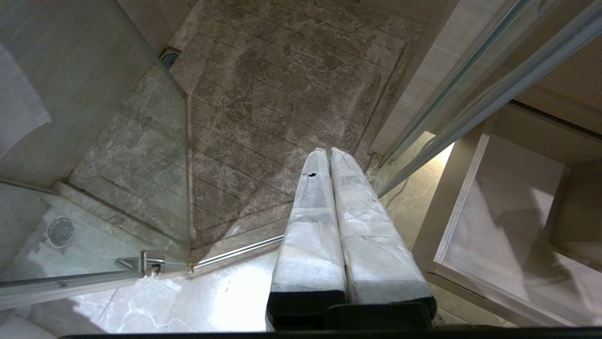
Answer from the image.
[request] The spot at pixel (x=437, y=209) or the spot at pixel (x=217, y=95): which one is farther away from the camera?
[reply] spot at pixel (x=217, y=95)
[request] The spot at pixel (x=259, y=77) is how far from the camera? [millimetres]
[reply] 1073
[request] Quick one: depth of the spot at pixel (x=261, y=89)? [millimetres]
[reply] 1062
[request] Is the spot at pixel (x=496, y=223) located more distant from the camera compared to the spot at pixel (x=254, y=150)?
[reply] No
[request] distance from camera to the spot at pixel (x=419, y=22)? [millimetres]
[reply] 1088
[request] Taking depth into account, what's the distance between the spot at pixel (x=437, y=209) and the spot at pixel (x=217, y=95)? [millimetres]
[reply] 790
